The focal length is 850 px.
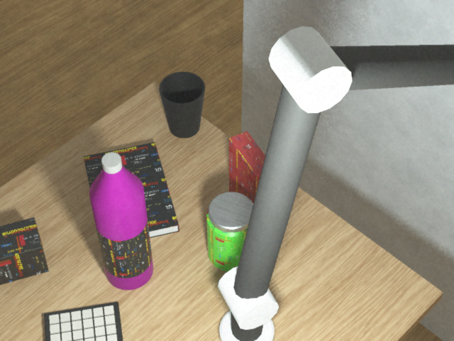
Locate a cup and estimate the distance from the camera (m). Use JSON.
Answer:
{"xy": [182, 91], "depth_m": 1.755}

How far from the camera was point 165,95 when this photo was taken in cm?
173.1

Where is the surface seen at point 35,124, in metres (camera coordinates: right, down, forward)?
(-0.598, -0.143, 2.667)

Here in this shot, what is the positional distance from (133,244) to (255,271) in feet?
0.84

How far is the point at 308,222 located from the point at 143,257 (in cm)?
33.8

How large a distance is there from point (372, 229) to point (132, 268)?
2.748 ft

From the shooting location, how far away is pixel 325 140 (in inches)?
80.97

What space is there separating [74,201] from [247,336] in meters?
0.47

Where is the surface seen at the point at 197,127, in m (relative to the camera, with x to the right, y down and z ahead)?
(-0.061, -0.088, 1.755)

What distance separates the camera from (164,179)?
5.465 feet

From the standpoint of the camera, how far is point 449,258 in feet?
6.45

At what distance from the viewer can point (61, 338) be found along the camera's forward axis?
1454mm

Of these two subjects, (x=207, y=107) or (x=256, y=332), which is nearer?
(x=256, y=332)

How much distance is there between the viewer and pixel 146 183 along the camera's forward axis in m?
1.66

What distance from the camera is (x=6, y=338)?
4.823 ft

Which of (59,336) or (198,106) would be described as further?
(198,106)

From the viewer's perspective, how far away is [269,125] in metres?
2.20

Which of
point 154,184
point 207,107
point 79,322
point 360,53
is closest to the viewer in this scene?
point 360,53

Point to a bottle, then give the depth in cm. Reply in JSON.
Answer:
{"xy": [121, 224], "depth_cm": 137.8}
